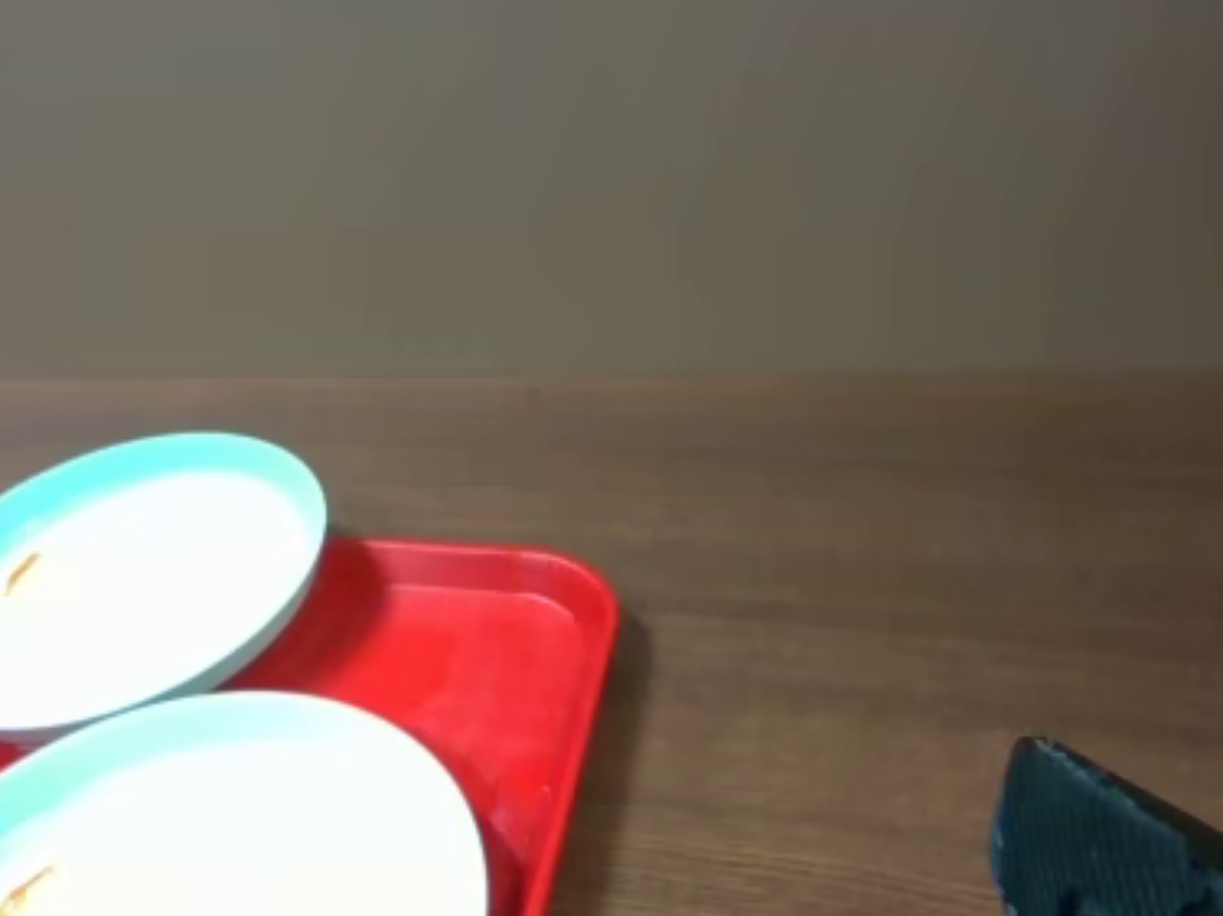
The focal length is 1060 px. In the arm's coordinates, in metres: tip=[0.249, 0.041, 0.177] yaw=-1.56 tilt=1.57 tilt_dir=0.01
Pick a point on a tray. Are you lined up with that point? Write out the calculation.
Tray: pixel (513, 643)
Spot straight below the gripper: below the image
Gap right in the image ≈ -0.010 m
Gap up in the image ≈ 0.254 m
Image right, in the arm's axes = (cos(yaw), sin(yaw)) = (cos(-1.56), sin(-1.56)) = (0.011, -1.000)
Image up, in the arm's axes = (-sin(yaw), cos(yaw)) = (1.000, 0.011)
Move = gap right × image right + gap up × image up = -0.010 × (0.011, -1.000) + 0.254 × (1.000, 0.011) = (0.254, 0.013) m
Target = tip + move = (0.249, 0.041) + (0.254, 0.013) = (0.503, 0.054) m
Length of the move = √(0.254² + 0.013²) = 0.254 m
Lined up (within 0.02 m)? 0.254 ≥ 0.02, so no
